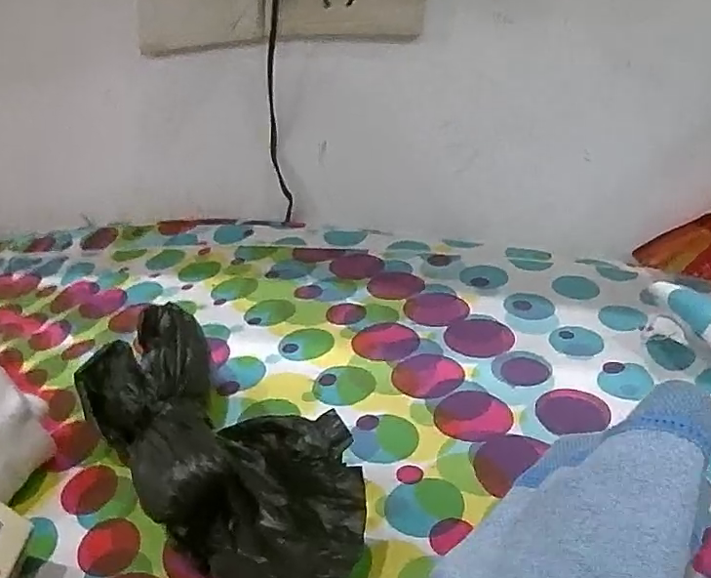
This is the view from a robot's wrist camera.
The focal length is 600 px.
which nearer the rolled light-blue terry towel at (572, 565) vs the surface at (676, 250): The rolled light-blue terry towel at (572, 565)
which nearer the surface at (68, 105) vs the crumpled black plastic bag at (231, 458): The crumpled black plastic bag at (231, 458)
which nearer the surface at (616, 208) vs the surface at (583, 347): The surface at (583, 347)
the surface at (144, 278) observed depth: 33cm
viewer distance to the surface at (495, 249): 33cm
the surface at (230, 260) depth estimate: 34cm
the surface at (230, 260) distance from the crumpled black plastic bag at (231, 458): 19cm
the surface at (616, 208) to the rolled light-blue terry towel at (572, 565) dist: 26cm
